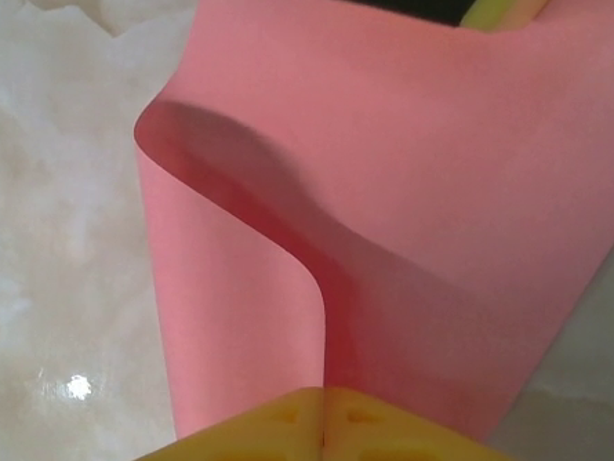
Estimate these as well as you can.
Is the distance from the camera to the point at <7, 391> smaller than the distance from the camera to the point at <525, 89>? (yes/no) Answer: No.
Does the point at <131, 395> lie farther from the camera than the point at <581, 331>? (yes/no) Answer: Yes.
how about the point at <458, 231>, is it farther than 7.8 inches from the camera
(yes/no) Answer: No.
Compute the norm of the vector from the point at <525, 89> to the point at <141, 363>. Report lengths in inches. Answer: Around 4.0 inches.
Could you estimate how far the point at <340, 367> is from the camera? Report lengths in inches. Answer: Around 4.3 inches.
